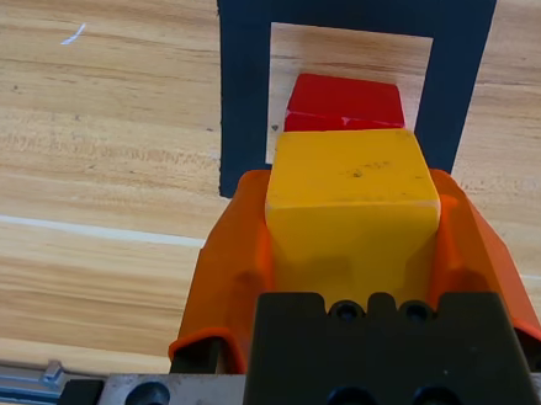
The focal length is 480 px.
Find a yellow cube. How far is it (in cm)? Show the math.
Pixel: (353, 198)
Edge pixels: (266, 220), (437, 215)
Span in the image = sqrt((437 - 266)^2 + (220 - 215)^2) = 171 px
Real span ≈ 4.1 cm
Depth = focal length * real span / span in the image = 480 * 4.1 / 171 = 11.5 cm
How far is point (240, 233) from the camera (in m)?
0.114
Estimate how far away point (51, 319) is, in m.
0.272
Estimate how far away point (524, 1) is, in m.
0.176
